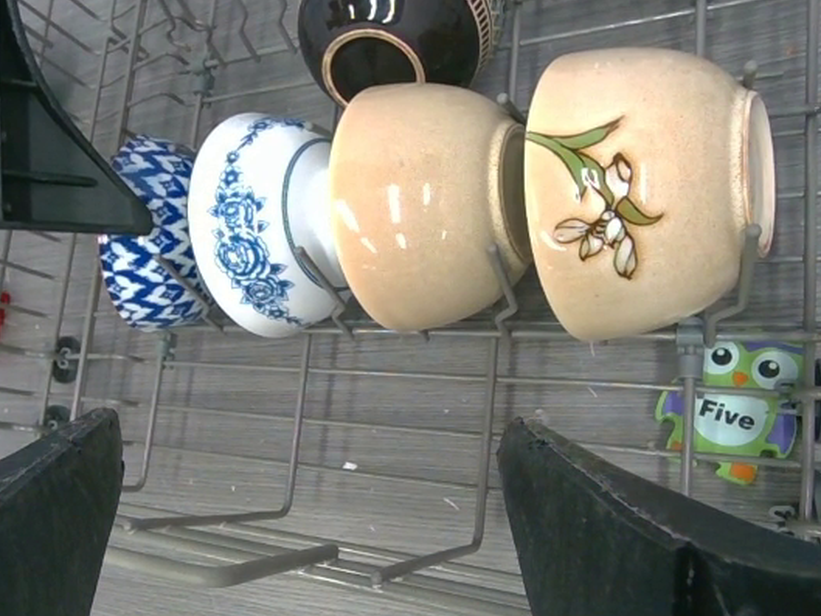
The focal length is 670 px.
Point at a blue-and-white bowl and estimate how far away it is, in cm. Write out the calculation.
Position in the image: (154, 301)
Edge pixels: (139, 135), (158, 328)
Span in the image = √((158 − 139)² + (328 − 135)²) = 194 px
Actual span ≈ 10.7 cm
Depth = focal length × actual span / span in the image = 670 × 10.7 / 194 = 37.0 cm
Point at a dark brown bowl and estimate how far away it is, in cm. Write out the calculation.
Position in the image: (396, 24)
Edge pixels: (300, 37), (497, 37)
Span in the image = 497 − 300 = 197 px
Actual span ≈ 9.9 cm
Depth = focal length × actual span / span in the image = 670 × 9.9 / 197 = 33.7 cm
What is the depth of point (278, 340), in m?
0.44
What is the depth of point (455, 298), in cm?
28.2
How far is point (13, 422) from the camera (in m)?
0.54
